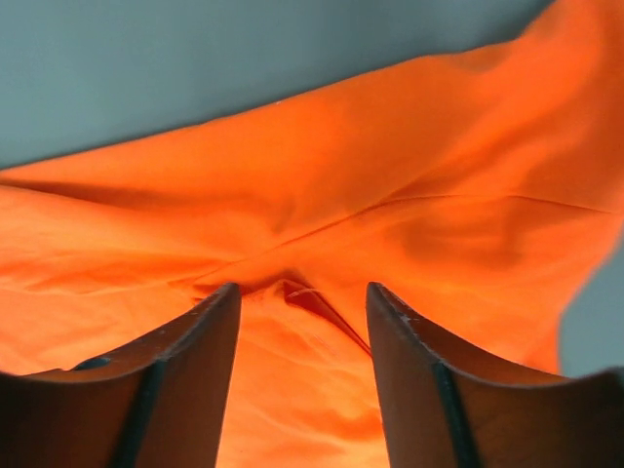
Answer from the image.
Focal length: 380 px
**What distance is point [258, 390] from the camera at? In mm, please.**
246 millimeters

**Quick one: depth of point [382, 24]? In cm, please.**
14.2 centimeters

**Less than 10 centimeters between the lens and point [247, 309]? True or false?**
False

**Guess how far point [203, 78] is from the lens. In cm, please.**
16.8 centimeters

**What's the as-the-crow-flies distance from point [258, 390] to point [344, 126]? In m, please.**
0.176 meters

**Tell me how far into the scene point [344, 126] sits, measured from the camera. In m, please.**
0.159 meters

